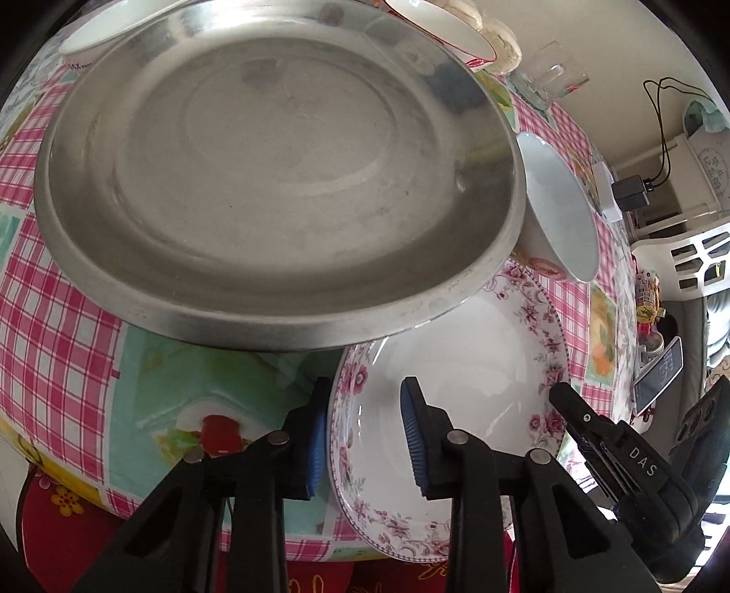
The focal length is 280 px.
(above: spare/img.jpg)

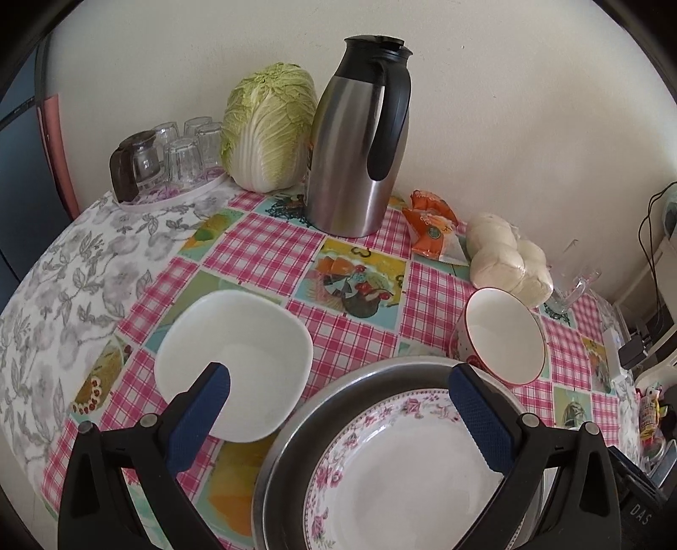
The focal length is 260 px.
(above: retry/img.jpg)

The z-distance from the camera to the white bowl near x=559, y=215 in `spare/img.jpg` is 0.18 meters.
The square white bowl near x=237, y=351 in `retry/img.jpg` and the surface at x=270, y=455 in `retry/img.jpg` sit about 0.12 meters from each other.
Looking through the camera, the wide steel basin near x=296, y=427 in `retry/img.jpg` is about 0.14 meters away.
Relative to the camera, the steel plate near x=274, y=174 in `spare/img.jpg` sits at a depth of 0.10 meters.
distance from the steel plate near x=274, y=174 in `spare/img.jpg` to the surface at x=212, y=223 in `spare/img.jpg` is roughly 0.03 meters
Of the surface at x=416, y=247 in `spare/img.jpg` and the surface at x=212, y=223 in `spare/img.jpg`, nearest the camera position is the surface at x=212, y=223 in `spare/img.jpg`.
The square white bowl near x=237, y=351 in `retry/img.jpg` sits 0.23 meters from the camera.
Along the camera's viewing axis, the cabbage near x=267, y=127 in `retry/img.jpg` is 0.29 meters out.
